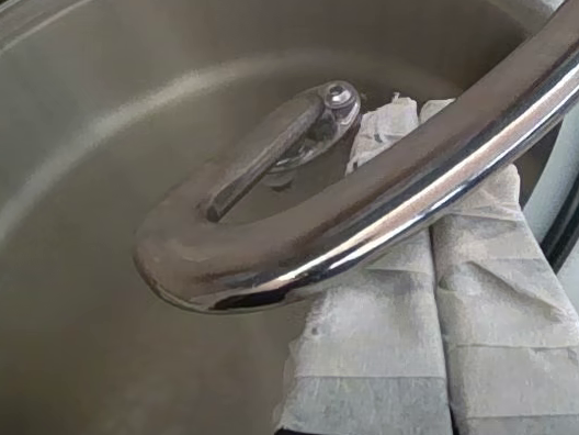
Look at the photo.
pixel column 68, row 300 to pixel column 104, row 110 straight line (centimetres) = 10.0
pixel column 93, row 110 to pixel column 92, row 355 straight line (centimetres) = 12.6
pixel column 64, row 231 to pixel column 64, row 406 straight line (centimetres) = 8.8
